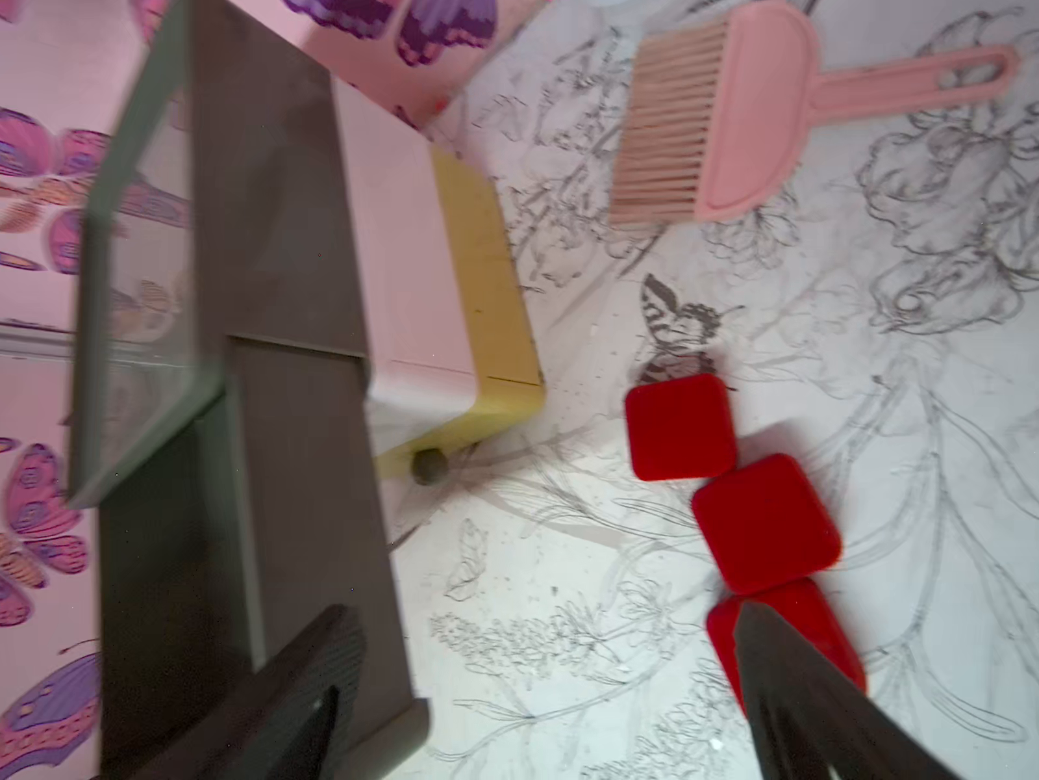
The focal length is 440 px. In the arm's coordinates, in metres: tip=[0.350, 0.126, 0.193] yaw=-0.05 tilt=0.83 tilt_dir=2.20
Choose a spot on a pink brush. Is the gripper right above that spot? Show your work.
Pink brush: at (732, 93)
Spot straight below the gripper: (729, 529)
Offset right in the image ≈ 0.013 m
Offset up in the image ≈ 0.233 m
Image right, in the arm's axes = (cos(yaw), sin(yaw)) = (cos(-0.05), sin(-0.05)) = (0.999, -0.050)
Image up, in the arm's axes = (-sin(yaw), cos(yaw)) = (0.050, 0.999)
Move = offset right * image right + offset up * image up = 0.013 * (0.999, -0.050) + 0.233 * (0.050, 0.999) = (0.025, 0.232) m
New position = tip + move = (0.350, 0.126) + (0.025, 0.232) = (0.375, 0.358) m
Distance to move = sqrt(0.025^2 + 0.232^2) = 0.233 m
Lined up (within 0.02 m)? 0.233 >= 0.02, so no
